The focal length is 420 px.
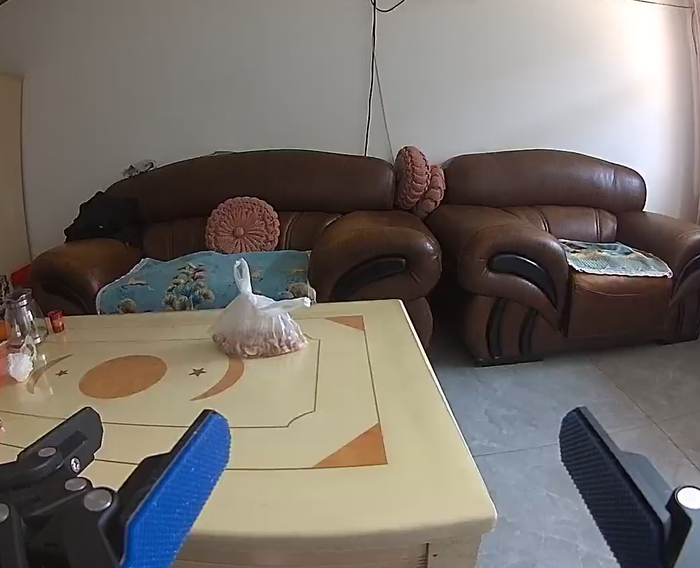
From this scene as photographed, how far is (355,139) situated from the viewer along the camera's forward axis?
7.389ft

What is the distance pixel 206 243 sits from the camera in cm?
193.6

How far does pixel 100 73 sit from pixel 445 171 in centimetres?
232.0

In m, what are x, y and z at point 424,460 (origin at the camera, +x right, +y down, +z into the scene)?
(0.097, 0.239, 0.518)

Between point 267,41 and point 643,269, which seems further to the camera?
point 267,41

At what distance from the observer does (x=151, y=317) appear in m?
1.11

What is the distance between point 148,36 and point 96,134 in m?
0.71

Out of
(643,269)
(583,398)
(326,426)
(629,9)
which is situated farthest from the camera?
(629,9)

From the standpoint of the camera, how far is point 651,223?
1.83 metres

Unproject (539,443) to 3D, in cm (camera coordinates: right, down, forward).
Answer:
(59.4, 50.9, 115.1)

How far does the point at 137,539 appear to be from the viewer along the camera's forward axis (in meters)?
0.08

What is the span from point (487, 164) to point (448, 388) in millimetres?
1255

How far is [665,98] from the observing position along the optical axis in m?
2.10

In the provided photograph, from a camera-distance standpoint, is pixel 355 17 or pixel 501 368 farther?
pixel 355 17

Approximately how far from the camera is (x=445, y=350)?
1.85m

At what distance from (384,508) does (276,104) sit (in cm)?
223.4

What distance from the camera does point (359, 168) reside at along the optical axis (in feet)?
6.87

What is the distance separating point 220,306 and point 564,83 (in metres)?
2.33

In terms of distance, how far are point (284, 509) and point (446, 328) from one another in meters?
1.41

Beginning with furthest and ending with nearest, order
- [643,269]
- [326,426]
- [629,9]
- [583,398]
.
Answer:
1. [629,9]
2. [643,269]
3. [583,398]
4. [326,426]

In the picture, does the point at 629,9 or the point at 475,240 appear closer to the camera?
the point at 475,240

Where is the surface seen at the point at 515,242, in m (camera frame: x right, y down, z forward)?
(0.637, -0.166, 1.508)

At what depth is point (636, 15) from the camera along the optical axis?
194.8 centimetres
